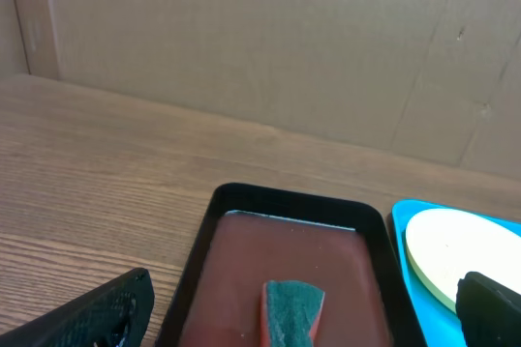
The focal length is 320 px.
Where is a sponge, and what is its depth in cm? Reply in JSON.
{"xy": [292, 299], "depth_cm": 25.4}
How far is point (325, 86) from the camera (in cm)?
55.7
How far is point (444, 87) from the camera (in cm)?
55.2
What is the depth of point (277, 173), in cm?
46.7
